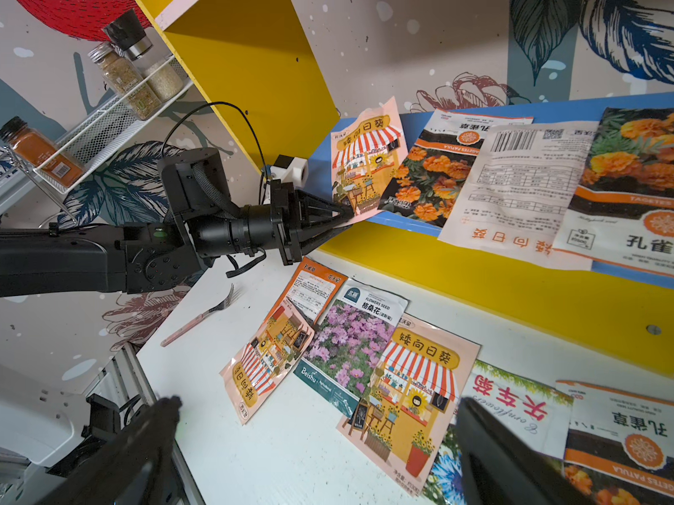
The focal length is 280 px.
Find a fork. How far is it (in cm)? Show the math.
Location: (223, 306)
Endpoints: (173, 341), (233, 292)
Span in the image = sqrt((233 - 173)^2 + (341 - 292)^2) = 77 px
True span ≈ 17.0 cm
Distance = focal length * true span / span in the image = 280 * 17.0 / 77 = 61.8 cm
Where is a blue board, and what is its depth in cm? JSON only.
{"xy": [576, 109], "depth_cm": 30.2}
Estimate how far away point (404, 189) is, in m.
0.34
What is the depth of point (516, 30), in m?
0.43
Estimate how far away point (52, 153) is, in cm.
46.1
